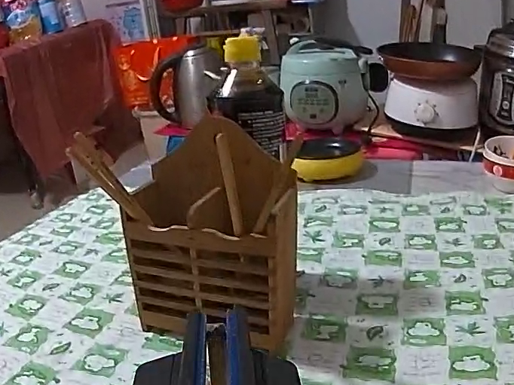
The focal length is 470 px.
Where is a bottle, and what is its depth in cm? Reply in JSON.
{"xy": [248, 97], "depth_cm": 41.3}
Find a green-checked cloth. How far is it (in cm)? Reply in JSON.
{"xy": [512, 328], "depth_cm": 36.7}
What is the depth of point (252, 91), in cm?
41.4
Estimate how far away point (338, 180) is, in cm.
81.8
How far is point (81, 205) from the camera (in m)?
0.816
